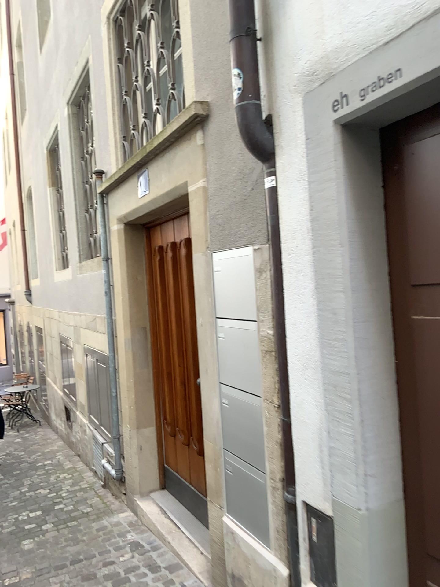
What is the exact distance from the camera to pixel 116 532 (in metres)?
3.56

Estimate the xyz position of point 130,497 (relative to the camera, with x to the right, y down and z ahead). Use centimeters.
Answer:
(-75, 171, 407)

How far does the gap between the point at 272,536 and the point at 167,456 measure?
1.96 meters

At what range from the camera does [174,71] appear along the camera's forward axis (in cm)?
281

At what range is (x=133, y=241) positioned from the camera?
3.81 metres

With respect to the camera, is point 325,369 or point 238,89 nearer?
point 325,369

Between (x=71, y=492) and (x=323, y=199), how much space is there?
4.02m

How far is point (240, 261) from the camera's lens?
212 centimetres

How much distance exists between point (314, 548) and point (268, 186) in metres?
1.32

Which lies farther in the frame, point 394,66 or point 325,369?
point 325,369

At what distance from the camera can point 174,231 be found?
11.0ft

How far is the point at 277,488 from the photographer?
6.38ft

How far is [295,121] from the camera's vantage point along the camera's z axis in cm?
166

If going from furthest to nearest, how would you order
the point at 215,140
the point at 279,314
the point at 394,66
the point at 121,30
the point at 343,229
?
1. the point at 121,30
2. the point at 215,140
3. the point at 279,314
4. the point at 343,229
5. the point at 394,66

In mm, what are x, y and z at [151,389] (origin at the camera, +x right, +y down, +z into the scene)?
(-554, 780, 3906)

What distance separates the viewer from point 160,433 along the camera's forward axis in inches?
154

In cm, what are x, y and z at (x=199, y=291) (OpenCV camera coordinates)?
(-11, 0, 248)

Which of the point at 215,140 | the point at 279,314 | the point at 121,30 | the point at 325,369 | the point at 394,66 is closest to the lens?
the point at 394,66

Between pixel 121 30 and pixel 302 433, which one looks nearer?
pixel 302 433

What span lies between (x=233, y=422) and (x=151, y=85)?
2162 millimetres

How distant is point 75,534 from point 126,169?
2.67m

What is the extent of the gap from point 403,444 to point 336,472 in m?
0.23

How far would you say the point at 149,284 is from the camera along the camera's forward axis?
3756 mm
